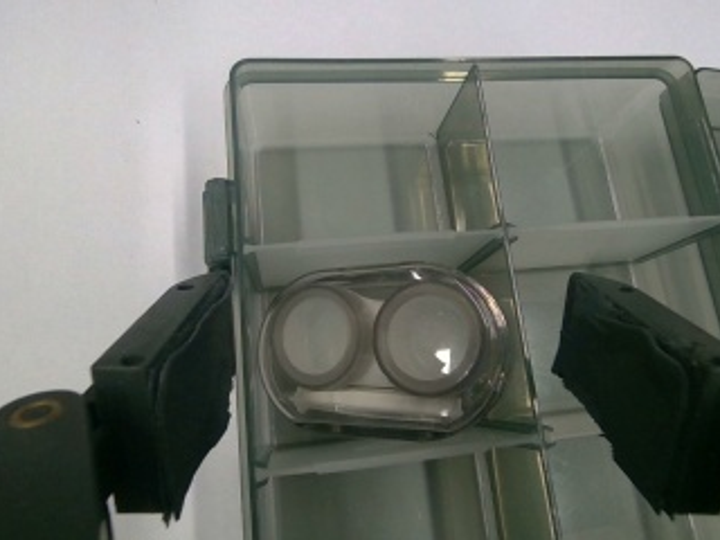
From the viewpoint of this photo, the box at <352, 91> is 0.13 m away.
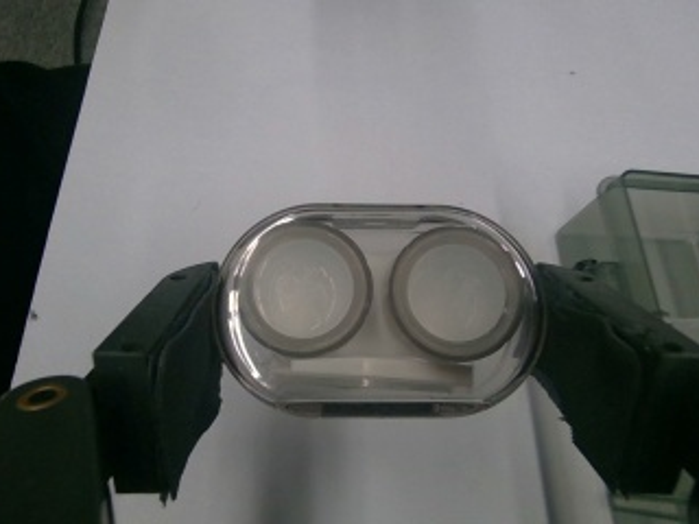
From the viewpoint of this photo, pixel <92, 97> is 0.18 m away.
